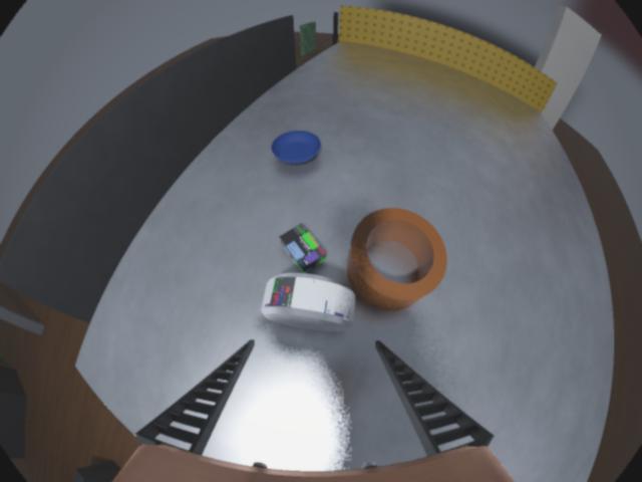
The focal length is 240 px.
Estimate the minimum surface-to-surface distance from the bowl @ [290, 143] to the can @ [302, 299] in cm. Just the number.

19.7

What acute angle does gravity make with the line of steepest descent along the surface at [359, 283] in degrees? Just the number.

1

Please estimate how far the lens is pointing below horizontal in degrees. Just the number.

61

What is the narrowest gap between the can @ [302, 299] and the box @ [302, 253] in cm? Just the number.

2.8

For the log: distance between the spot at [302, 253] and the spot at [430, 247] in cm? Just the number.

14.5

